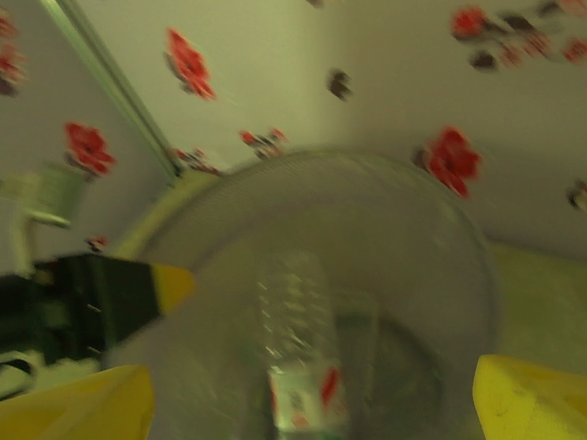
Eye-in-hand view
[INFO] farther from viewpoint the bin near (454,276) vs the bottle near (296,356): The bottle
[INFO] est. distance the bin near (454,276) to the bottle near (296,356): 15.5 centimetres
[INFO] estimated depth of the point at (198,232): 34.3 centimetres
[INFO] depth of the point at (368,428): 37.7 centimetres
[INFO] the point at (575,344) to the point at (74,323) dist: 49.2 centimetres
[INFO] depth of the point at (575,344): 42.5 centimetres
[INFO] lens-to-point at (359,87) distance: 48.7 centimetres
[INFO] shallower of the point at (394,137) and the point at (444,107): The point at (444,107)
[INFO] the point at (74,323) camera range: 23.9 centimetres
